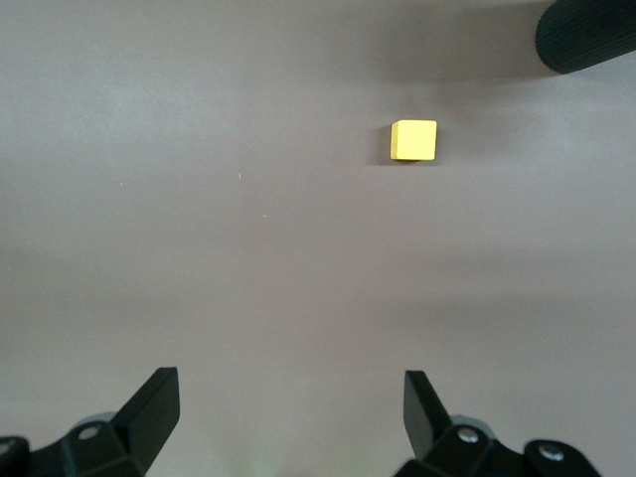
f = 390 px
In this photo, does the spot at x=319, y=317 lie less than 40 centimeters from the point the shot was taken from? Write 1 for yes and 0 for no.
0
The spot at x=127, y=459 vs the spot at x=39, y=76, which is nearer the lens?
Closer: the spot at x=127, y=459
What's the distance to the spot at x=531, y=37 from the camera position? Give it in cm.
It's 52 centimeters away.
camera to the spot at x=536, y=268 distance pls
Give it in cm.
Approximately 58 centimeters.
